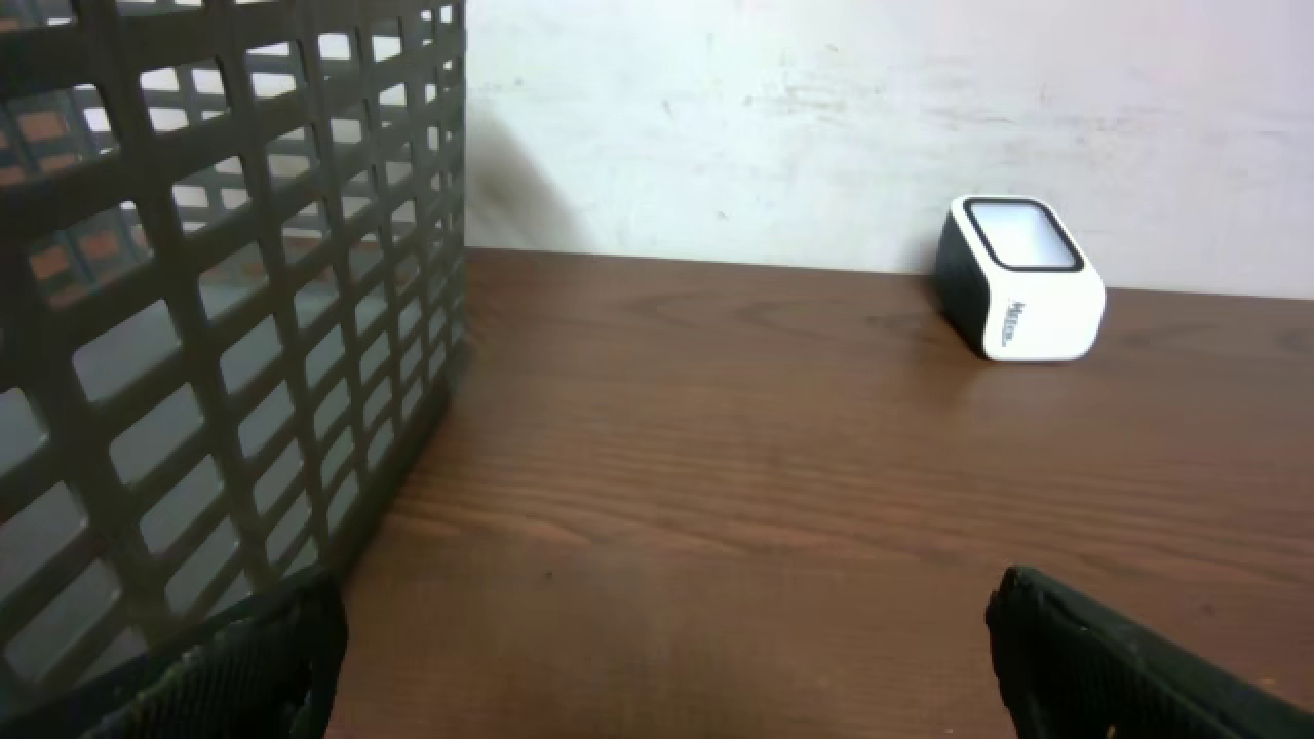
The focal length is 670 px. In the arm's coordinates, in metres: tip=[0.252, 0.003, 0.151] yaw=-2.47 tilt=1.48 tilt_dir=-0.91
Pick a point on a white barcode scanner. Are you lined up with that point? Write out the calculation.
White barcode scanner: pixel (1019, 286)
Going straight down, the gripper lands: below the picture
Error right in the picture ≈ 0.253 m
Error up in the picture ≈ 0.353 m
Picture right, in the arm's axes = (cos(yaw), sin(yaw)) = (cos(-2.47), sin(-2.47)) = (-0.783, -0.622)
Picture up, in the arm's axes = (-sin(yaw), cos(yaw)) = (0.622, -0.783)
Move = error right × picture right + error up × picture up = 0.253 × (-0.783, -0.622) + 0.353 × (0.622, -0.783) = (0.021, -0.434) m
Target = tip + move = (0.252, 0.003) + (0.021, -0.434) = (0.273, -0.431) m
Length of the move = √(0.021² + (-0.434)²) = 0.435 m
Lined up (within 0.02 m)? 0.435 ≥ 0.02, so no
